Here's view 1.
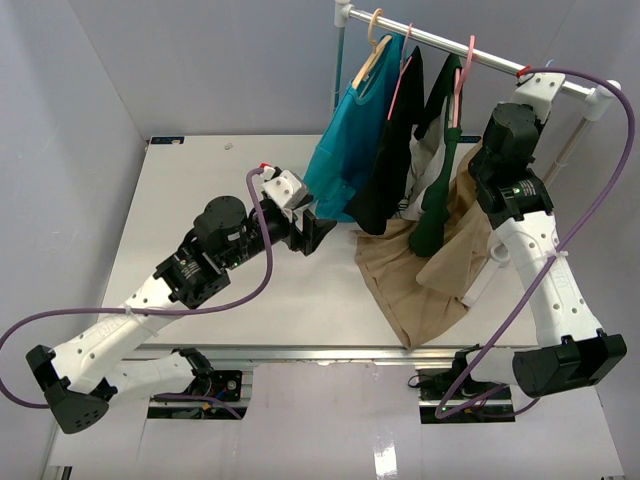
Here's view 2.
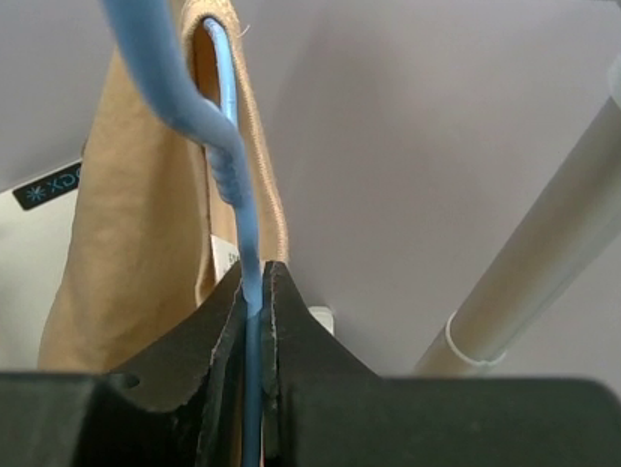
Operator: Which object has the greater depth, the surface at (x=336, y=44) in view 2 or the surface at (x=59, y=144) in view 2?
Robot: The surface at (x=59, y=144) in view 2
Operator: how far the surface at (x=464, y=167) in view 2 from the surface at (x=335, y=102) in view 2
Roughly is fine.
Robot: 12 centimetres
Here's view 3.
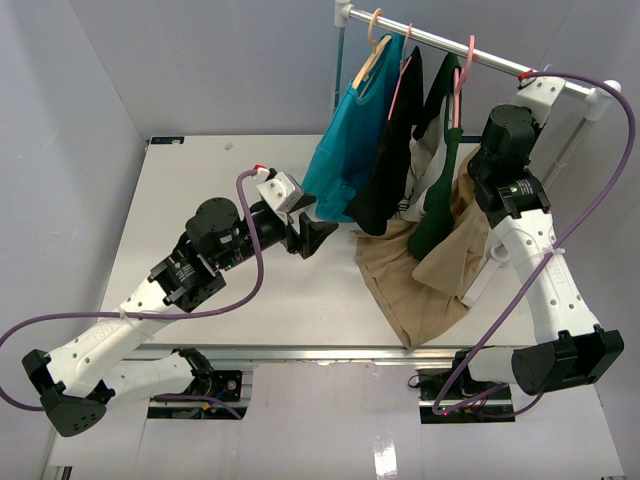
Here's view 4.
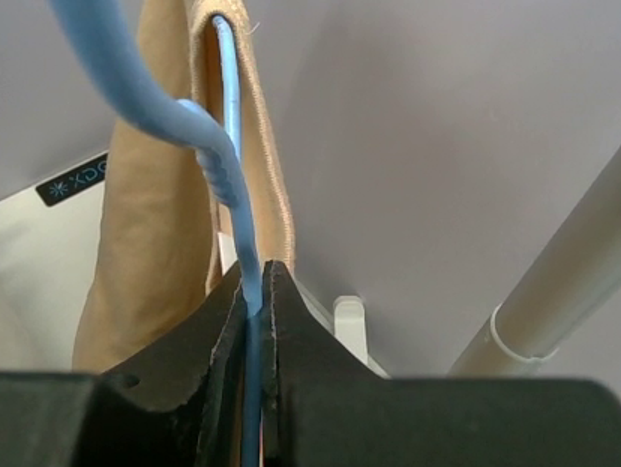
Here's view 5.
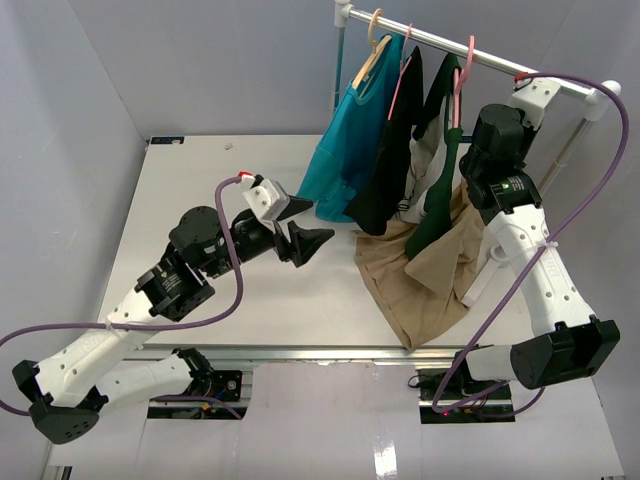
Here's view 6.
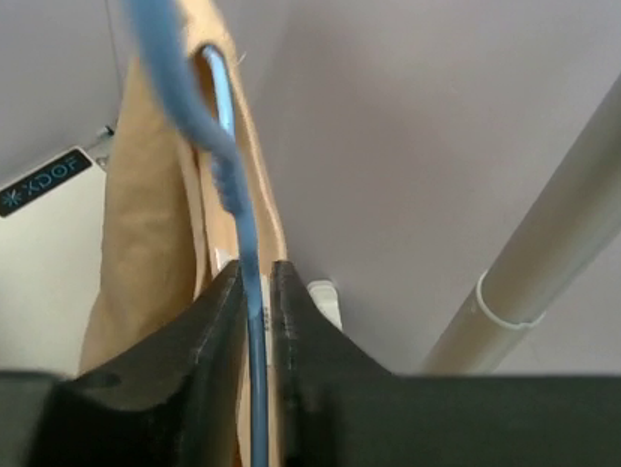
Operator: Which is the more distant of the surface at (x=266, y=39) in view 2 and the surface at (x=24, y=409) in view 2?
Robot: The surface at (x=266, y=39) in view 2
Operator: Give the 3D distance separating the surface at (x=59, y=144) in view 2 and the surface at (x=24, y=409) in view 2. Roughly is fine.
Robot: 69 centimetres
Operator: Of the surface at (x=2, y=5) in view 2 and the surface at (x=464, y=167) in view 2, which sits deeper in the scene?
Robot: The surface at (x=2, y=5) in view 2
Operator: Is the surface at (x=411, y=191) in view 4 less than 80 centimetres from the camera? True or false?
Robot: True
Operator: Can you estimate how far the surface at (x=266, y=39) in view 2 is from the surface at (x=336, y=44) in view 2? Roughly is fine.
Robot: 8 centimetres
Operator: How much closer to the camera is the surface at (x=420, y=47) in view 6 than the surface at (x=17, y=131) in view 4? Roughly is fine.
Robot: 24 centimetres
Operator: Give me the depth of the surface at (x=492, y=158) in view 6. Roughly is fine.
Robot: 36 centimetres
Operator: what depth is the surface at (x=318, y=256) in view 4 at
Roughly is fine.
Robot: 60 centimetres
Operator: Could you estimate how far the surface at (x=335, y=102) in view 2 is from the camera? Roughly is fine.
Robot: 45 centimetres
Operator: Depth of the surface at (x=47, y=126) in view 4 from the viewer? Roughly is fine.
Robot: 61 centimetres
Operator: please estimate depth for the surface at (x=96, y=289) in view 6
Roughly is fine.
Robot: 57 centimetres
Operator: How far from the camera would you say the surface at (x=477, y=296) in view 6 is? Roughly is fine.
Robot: 19 centimetres
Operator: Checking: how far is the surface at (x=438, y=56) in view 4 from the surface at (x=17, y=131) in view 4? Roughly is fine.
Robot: 44 centimetres
